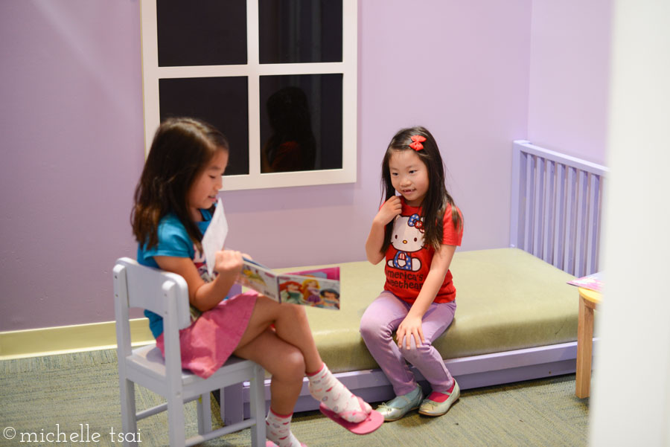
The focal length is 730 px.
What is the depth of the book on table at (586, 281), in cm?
233.6
